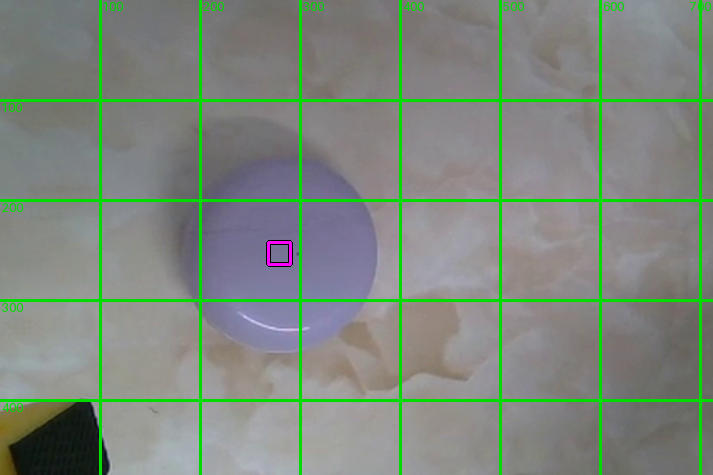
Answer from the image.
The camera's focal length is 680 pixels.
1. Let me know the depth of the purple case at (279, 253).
Roughly 6.4 inches
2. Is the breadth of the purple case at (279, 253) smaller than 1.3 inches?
No
